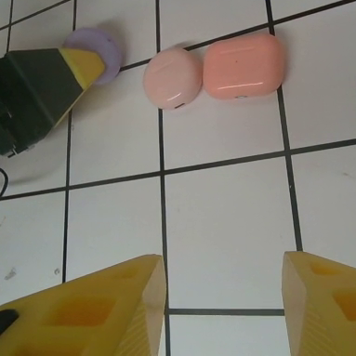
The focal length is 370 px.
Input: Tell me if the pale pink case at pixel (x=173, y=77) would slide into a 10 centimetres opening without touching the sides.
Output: yes
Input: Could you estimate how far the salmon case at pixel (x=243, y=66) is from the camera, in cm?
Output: 25.5 centimetres
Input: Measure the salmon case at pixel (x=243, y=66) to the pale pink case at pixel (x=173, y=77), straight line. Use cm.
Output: 5.7 centimetres
